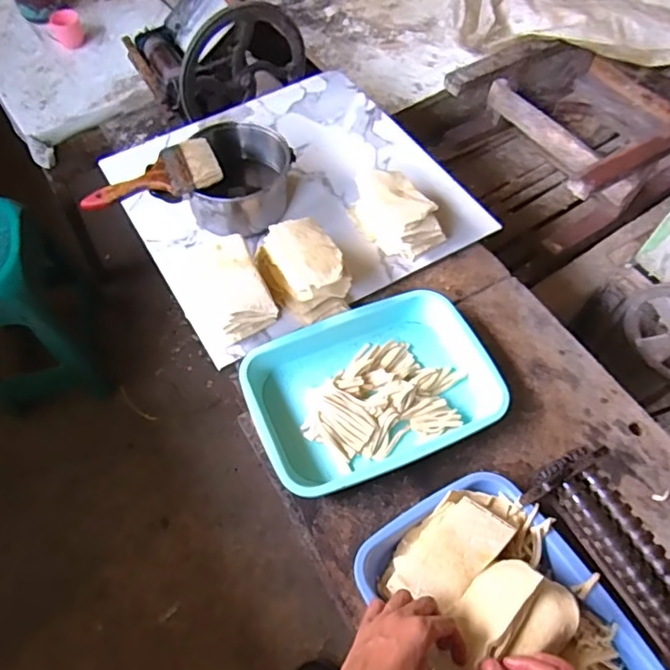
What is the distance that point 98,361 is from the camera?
171.4 cm

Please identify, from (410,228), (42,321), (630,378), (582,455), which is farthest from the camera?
(42,321)

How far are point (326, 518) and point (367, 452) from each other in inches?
3.88

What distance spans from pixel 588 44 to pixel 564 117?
27.7cm

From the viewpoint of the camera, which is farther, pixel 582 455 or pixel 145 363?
pixel 145 363

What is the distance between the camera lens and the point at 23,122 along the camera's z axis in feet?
4.873

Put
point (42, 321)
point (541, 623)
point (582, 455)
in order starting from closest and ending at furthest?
1. point (582, 455)
2. point (541, 623)
3. point (42, 321)

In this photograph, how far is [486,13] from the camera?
5.026 ft

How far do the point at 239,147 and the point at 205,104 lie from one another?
0.297 metres

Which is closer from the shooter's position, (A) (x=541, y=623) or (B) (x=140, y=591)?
(A) (x=541, y=623)

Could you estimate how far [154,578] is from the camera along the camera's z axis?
4.566 feet

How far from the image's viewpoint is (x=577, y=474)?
441 millimetres

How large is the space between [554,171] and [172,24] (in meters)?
1.028

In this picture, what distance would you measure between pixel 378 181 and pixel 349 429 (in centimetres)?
40.9

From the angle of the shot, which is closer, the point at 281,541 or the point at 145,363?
the point at 281,541

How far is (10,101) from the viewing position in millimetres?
1514

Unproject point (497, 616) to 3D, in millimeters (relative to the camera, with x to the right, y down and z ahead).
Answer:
(157, 275, 522)

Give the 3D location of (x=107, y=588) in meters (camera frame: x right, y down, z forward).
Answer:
(-0.602, 0.671, 1.371)

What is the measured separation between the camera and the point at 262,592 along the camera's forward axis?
4.530ft

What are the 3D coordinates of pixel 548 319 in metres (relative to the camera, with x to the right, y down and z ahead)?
(0.310, -0.019, 0.830)

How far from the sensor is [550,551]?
2.006 ft

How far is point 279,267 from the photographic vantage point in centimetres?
78.9

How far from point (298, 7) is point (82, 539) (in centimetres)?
158.8
